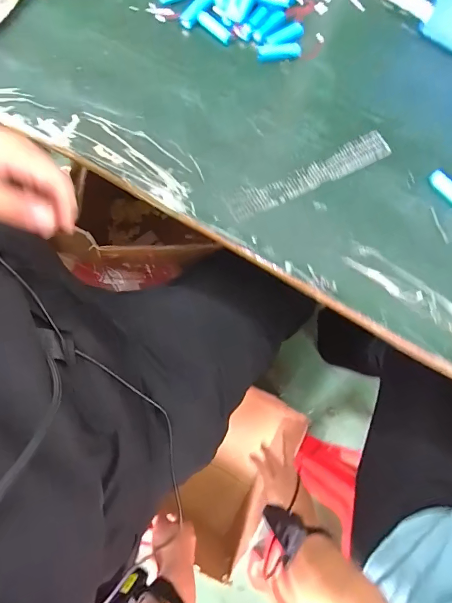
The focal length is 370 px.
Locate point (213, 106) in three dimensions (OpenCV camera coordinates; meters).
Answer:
(-0.015, -0.235, 0.424)

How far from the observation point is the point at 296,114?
0.423 meters

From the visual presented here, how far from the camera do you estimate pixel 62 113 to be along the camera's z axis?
0.393 metres

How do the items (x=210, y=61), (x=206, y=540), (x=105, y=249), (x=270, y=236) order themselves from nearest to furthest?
(x=270, y=236), (x=210, y=61), (x=105, y=249), (x=206, y=540)

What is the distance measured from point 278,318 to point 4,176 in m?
0.445

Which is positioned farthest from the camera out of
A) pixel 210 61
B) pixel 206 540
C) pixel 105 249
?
pixel 206 540

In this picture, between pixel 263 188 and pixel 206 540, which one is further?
pixel 206 540

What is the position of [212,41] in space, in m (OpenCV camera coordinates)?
(-0.017, -0.322, 0.430)

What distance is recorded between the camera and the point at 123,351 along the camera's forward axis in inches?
16.71

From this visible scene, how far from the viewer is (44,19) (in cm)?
42.1

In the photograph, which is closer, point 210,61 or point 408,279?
point 408,279

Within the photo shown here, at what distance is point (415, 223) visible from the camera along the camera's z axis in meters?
0.405

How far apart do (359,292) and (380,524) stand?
0.335 m

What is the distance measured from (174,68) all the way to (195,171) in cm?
14.4

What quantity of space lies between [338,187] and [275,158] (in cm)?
7.6

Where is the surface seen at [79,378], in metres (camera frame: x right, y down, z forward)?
(-0.142, 0.074, 0.352)

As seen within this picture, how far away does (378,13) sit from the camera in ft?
1.498

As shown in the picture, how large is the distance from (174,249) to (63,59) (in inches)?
11.21

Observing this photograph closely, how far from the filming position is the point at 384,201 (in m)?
0.405

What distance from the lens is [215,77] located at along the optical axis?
428 millimetres

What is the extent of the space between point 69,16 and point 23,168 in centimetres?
29.2

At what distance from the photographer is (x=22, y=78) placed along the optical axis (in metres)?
0.398

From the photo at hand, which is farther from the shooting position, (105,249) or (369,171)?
(105,249)
